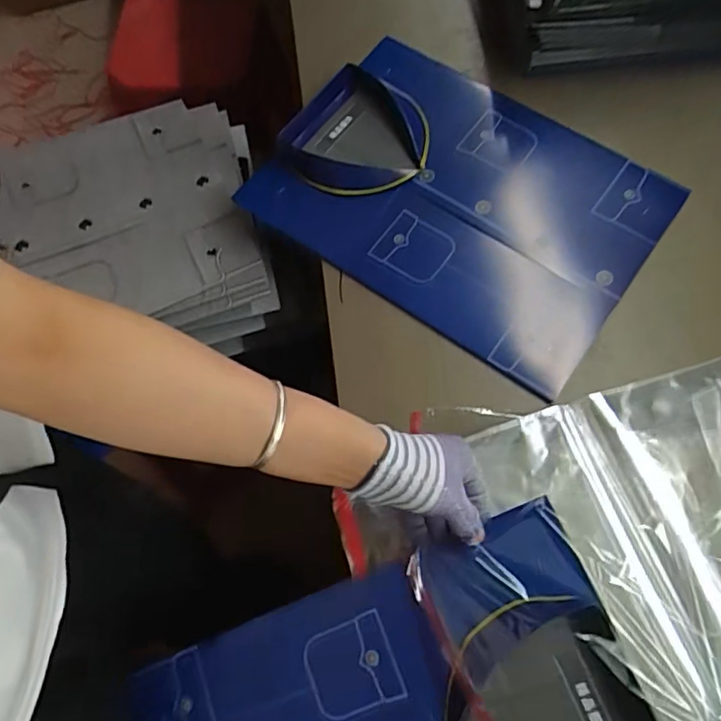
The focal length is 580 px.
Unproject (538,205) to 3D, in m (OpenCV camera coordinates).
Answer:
(0.182, -0.158, 0.588)

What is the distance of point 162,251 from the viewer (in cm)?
65.1

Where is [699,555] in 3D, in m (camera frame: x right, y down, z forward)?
(0.256, 0.148, 0.435)

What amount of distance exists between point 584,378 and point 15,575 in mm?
465

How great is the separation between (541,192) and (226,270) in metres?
0.344

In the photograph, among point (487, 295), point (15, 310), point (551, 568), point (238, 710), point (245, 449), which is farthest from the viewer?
point (487, 295)

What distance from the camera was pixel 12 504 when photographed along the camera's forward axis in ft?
1.184

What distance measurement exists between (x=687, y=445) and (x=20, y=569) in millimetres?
504

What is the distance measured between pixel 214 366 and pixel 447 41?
0.583 m

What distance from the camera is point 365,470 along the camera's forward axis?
39.5 cm

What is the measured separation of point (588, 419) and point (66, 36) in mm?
1779

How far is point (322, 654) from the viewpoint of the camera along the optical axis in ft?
1.499

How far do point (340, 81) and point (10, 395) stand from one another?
0.491 m

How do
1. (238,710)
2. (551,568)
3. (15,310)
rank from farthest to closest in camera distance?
(238,710) → (551,568) → (15,310)

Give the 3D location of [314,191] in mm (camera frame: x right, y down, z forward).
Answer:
(-48, -178, 608)

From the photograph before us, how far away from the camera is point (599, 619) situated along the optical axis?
1.289 feet

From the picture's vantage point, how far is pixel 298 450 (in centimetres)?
38.0

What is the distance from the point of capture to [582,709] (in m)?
0.397

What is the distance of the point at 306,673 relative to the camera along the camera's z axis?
45.7 cm

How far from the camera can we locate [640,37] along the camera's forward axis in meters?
0.603

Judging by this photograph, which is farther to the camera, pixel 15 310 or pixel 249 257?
pixel 249 257

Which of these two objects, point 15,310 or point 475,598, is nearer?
point 15,310
